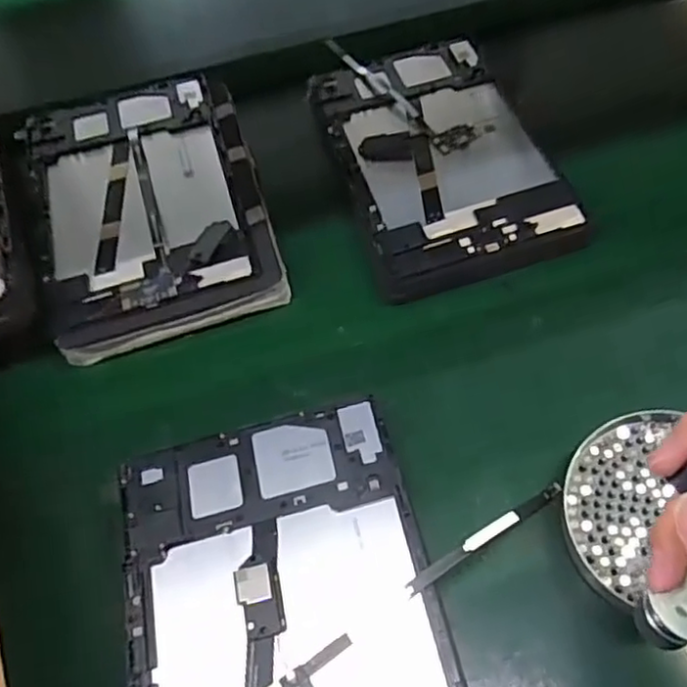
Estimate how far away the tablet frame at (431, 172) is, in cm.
50.8
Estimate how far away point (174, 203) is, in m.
0.486
